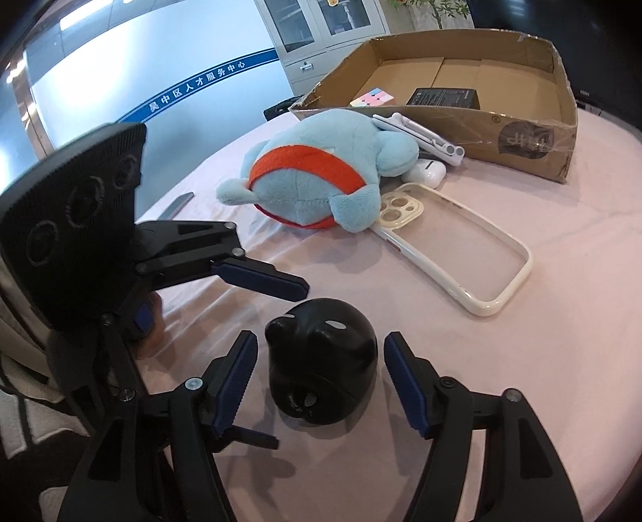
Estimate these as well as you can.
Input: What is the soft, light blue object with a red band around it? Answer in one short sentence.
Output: It is a plush toy.
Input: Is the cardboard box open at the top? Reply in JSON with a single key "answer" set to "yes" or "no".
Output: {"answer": "yes"}
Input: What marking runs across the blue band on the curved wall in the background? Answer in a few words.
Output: White Chinese characters
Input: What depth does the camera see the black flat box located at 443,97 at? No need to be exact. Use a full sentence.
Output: The camera is separated from the black flat box located at 443,97 by 25cm.
